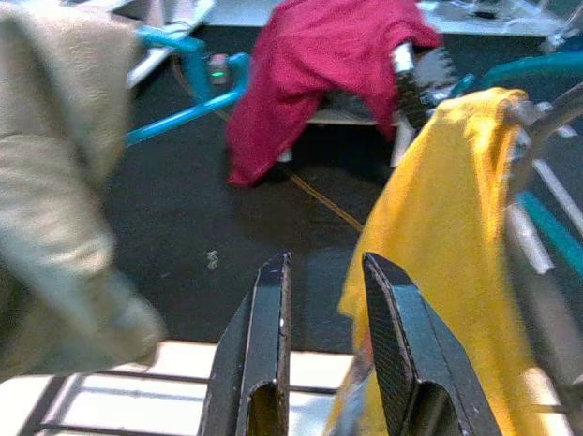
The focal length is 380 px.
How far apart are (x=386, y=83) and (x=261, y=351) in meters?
1.068

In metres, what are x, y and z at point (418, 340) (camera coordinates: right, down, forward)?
(0.025, 0.024, 0.075)

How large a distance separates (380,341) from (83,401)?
937 millimetres

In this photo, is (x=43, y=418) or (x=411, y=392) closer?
(x=411, y=392)

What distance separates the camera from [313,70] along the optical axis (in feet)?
3.467

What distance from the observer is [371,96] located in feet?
3.453

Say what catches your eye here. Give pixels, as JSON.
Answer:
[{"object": "yellow shirt", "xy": [443, 229]}]

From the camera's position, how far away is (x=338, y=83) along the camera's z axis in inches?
41.42

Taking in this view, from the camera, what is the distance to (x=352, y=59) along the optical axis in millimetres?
1086

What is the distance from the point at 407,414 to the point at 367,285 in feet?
0.118

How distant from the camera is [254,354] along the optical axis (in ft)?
0.237

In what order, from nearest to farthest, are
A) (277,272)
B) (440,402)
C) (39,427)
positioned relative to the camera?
(440,402) < (277,272) < (39,427)

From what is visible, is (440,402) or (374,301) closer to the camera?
(440,402)

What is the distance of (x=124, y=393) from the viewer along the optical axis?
844 mm

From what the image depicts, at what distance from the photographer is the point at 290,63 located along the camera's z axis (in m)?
1.079

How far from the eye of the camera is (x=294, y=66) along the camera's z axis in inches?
42.35

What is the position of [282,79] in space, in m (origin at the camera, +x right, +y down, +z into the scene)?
(-0.026, -0.392, 1.065)
